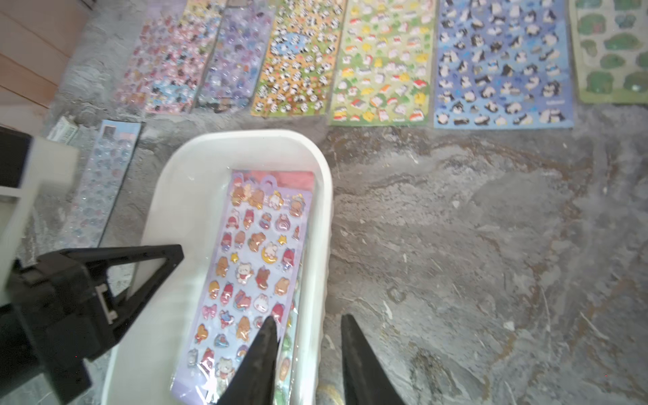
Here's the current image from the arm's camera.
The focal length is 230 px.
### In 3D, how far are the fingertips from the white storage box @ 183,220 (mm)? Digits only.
185

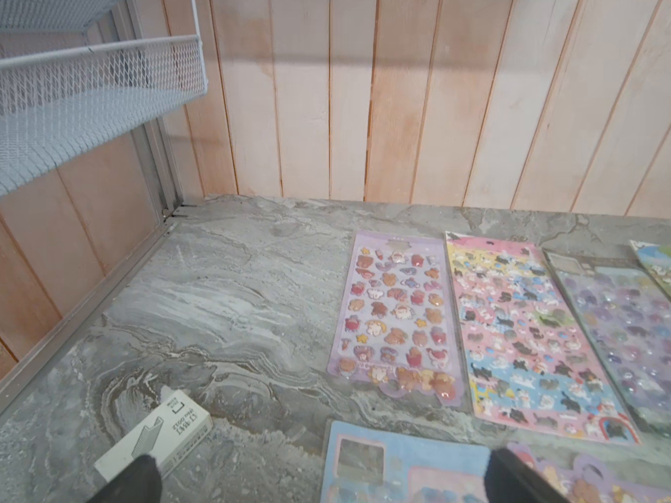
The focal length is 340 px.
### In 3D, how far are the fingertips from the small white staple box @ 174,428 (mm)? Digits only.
138

